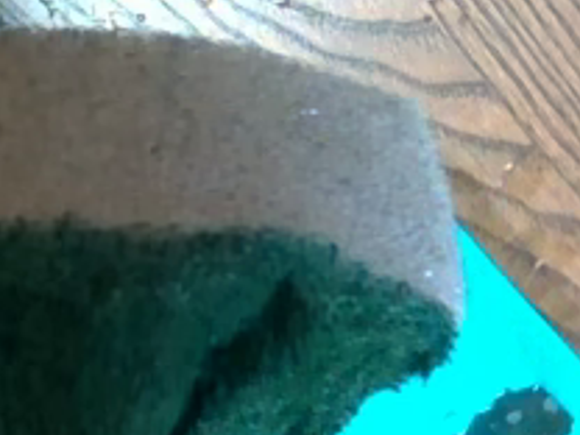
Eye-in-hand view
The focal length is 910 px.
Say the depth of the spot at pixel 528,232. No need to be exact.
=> That's 35 centimeters.
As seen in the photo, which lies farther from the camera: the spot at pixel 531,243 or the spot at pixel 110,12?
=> That's the spot at pixel 531,243.
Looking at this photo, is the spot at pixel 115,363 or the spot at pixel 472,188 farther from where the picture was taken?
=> The spot at pixel 472,188 is further.
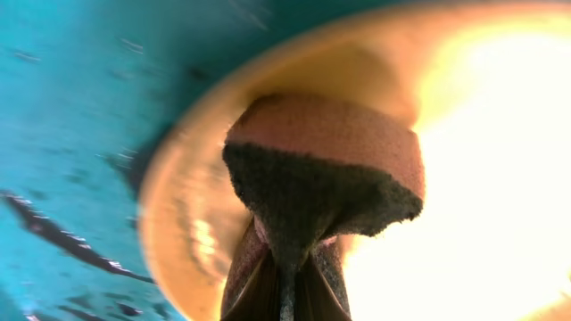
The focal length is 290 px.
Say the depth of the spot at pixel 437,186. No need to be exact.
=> That's 10 centimeters.
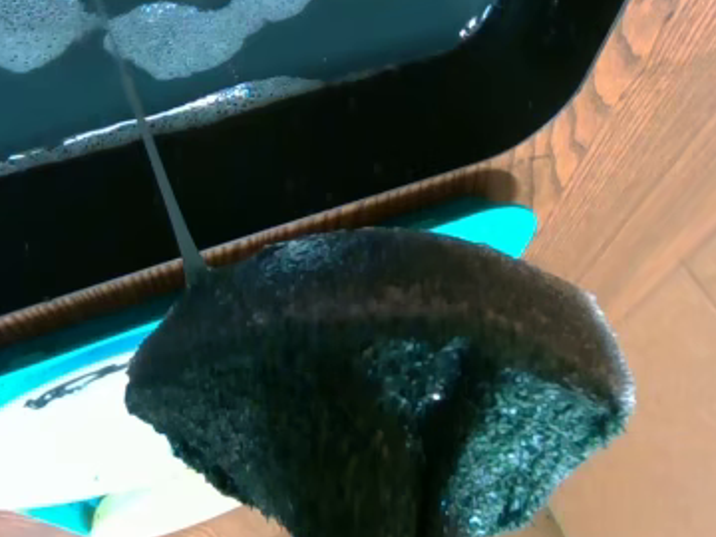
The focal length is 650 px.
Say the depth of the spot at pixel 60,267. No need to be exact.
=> That's 16 centimeters.
